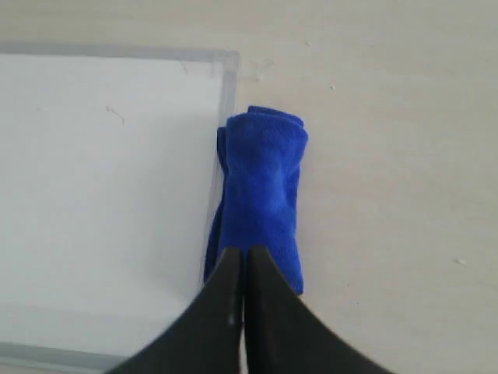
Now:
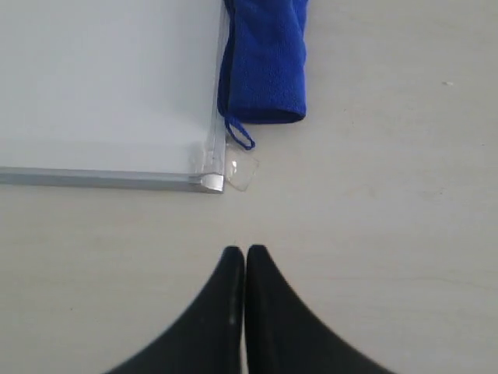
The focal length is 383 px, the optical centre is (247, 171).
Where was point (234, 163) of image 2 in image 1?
hidden
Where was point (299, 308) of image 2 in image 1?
on the gripper
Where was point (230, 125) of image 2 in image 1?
hidden
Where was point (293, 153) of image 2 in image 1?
hidden
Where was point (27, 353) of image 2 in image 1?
out of view
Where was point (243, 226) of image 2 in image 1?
out of view
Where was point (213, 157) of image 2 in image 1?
hidden
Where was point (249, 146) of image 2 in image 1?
hidden
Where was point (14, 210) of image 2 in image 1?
out of view
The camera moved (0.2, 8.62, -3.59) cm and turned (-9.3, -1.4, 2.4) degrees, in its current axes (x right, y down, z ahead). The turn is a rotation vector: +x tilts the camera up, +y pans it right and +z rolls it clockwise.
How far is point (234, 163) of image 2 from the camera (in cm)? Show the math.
Same point in image 1: hidden, so can't triangulate
Depth by eye ≈ 35.0 cm
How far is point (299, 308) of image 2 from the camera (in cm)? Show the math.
Same point in image 1: it moves with the camera, so can't triangulate
Depth by eye ≈ 8.2 cm
